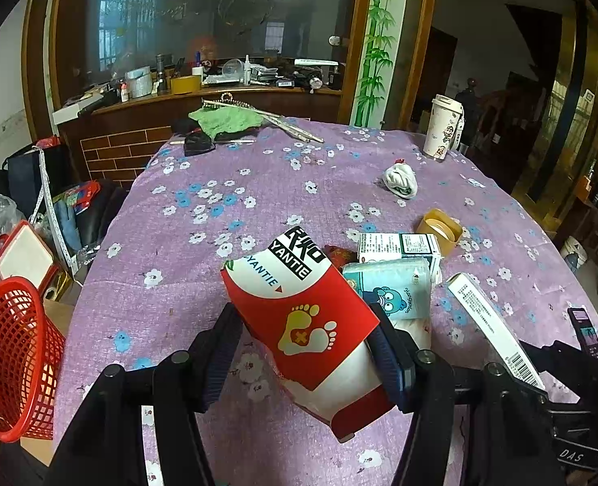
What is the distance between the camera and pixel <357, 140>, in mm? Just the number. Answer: 611
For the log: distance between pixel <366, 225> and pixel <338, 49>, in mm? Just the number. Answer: 806
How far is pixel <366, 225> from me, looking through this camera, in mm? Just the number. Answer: 344
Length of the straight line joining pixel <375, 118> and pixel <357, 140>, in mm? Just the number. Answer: 485
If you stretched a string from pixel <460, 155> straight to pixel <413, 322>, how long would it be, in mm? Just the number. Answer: 729
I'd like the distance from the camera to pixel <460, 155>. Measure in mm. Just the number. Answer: 663
